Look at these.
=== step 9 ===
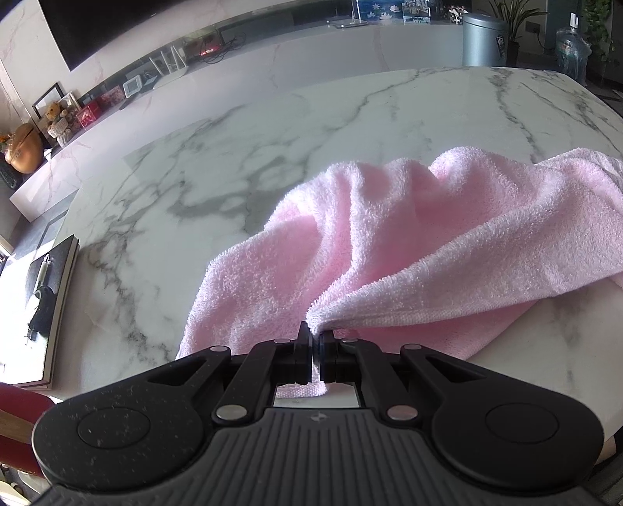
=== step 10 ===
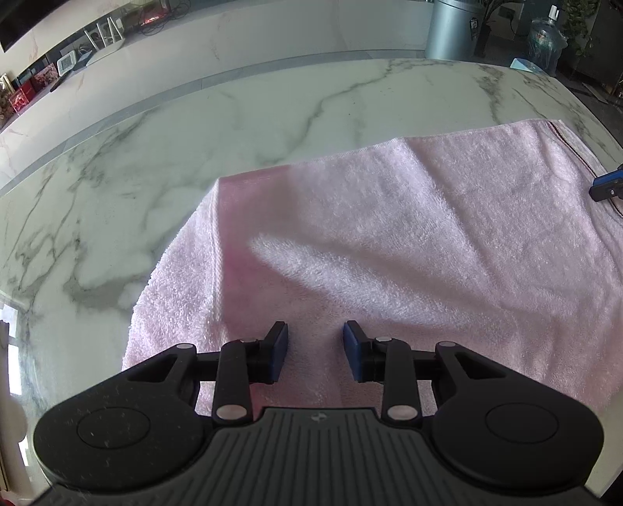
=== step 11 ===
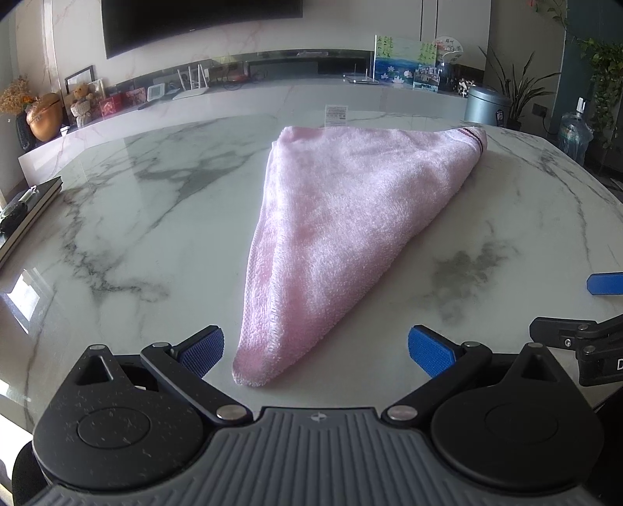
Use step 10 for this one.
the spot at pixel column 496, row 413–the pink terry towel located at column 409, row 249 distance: 5.6 inches
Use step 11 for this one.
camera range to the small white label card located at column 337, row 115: 13.8 inches
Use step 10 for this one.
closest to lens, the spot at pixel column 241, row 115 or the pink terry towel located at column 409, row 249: the pink terry towel located at column 409, row 249
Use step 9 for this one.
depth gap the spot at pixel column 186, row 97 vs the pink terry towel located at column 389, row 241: 40.1 inches
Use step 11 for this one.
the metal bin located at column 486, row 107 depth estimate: 44.5 inches
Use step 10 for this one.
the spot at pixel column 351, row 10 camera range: 36.8 inches
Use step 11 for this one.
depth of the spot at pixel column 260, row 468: 1.7 inches
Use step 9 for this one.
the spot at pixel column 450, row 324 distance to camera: 5.9 inches
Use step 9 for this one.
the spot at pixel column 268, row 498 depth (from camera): 1.4 inches
